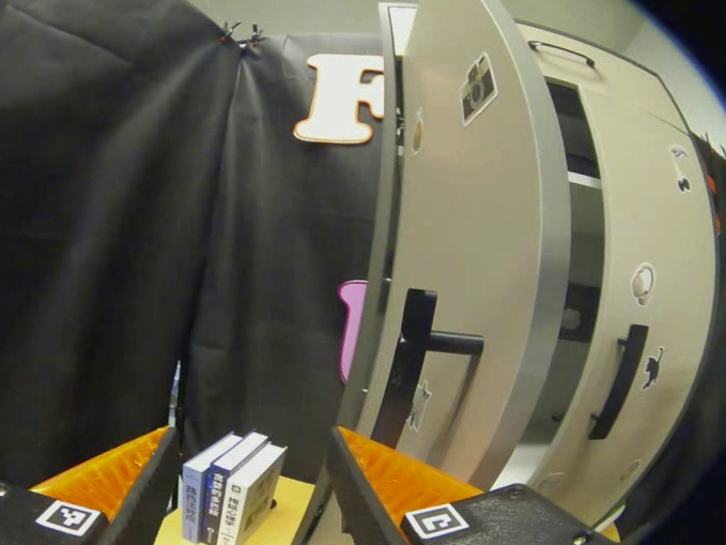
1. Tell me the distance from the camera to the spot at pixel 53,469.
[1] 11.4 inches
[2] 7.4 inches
[1]
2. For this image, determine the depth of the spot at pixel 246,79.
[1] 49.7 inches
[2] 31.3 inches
[2]
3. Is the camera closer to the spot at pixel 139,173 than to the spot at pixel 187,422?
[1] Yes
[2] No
[1]
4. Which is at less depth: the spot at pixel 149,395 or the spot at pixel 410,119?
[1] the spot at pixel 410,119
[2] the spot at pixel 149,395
[1]
